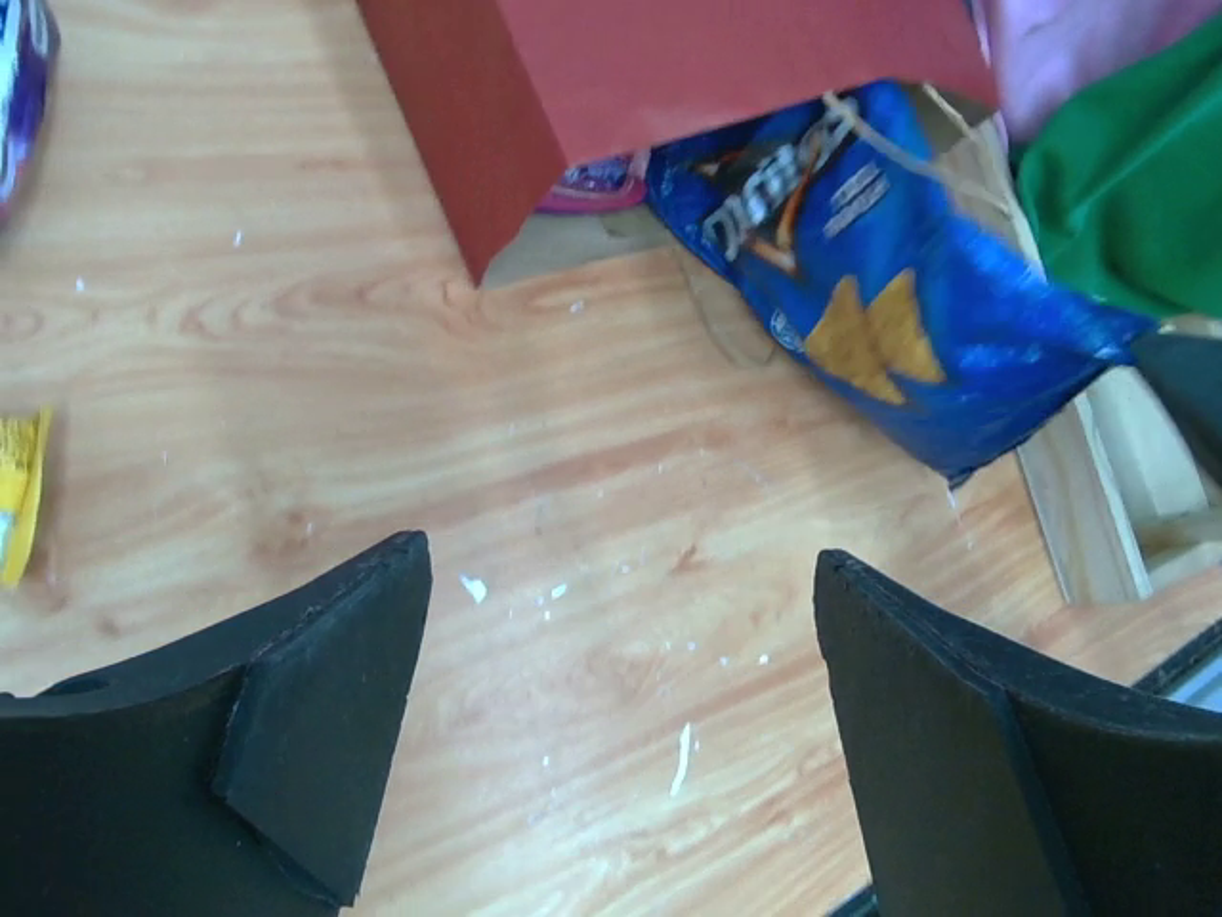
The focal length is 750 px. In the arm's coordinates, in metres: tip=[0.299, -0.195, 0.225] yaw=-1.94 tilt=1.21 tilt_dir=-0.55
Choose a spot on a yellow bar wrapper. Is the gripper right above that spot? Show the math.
Yellow bar wrapper: at (23, 434)
Where the gripper would land: (418, 627)
Offset right in the image ≈ -0.152 m
Offset up in the image ≈ 0.058 m
Image right, in the arm's axes = (cos(yaw), sin(yaw)) = (cos(-1.94), sin(-1.94)) = (-0.361, -0.933)
Image up, in the arm's axes = (-sin(yaw), cos(yaw)) = (0.933, -0.361)
Move = offset right × image right + offset up × image up = -0.152 × (-0.361, -0.933) + 0.058 × (0.933, -0.361) = (0.109, 0.121) m
Goal = tip + move = (0.299, -0.195) + (0.109, 0.121) = (0.408, -0.074) m
Distance to move = √(0.109² + 0.121²) = 0.163 m
Lined up (within 0.02 m)? 0.163 ≥ 0.02, so no
